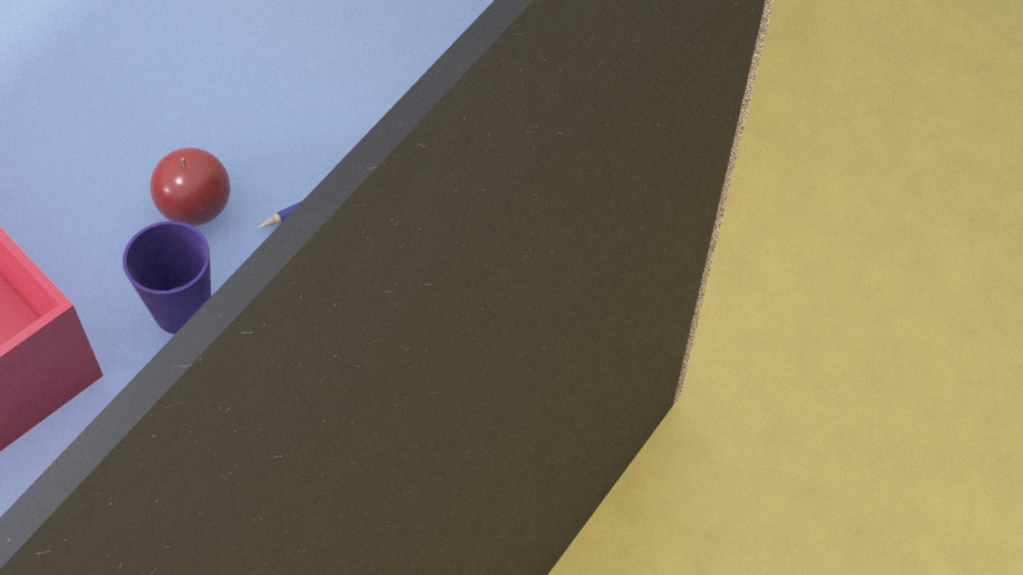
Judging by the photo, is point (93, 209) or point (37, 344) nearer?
point (37, 344)

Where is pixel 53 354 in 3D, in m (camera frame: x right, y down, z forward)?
(-0.374, 0.054, 1.301)

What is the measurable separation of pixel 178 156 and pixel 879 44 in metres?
1.449

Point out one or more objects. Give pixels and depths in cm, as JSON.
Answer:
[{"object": "cup", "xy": [169, 268], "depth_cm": 140.0}]

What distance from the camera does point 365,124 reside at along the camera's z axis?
152.5 centimetres

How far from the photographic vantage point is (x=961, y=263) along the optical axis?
2.323 meters

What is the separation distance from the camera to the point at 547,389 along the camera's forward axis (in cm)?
155.3

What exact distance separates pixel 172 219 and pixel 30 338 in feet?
0.685

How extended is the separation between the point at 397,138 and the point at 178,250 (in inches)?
19.36

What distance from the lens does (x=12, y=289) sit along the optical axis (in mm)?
1418

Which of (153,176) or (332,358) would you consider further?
(153,176)

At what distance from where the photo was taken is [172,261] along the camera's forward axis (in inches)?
54.89

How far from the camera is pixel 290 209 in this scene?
4.784ft

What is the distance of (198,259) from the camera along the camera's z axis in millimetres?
1382

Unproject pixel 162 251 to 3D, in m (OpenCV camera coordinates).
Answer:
(-0.302, -0.032, 1.380)

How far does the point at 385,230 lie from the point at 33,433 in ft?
1.654

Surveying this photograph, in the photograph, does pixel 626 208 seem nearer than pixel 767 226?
Yes

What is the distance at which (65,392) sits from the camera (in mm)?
1352
